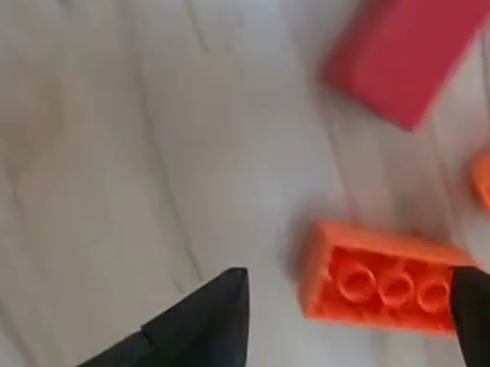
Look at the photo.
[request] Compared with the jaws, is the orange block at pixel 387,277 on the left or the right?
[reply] right
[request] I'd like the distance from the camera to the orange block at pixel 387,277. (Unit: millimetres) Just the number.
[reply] 180
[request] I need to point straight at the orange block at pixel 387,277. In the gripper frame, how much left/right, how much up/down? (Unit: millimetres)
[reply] right: 17 and down: 32
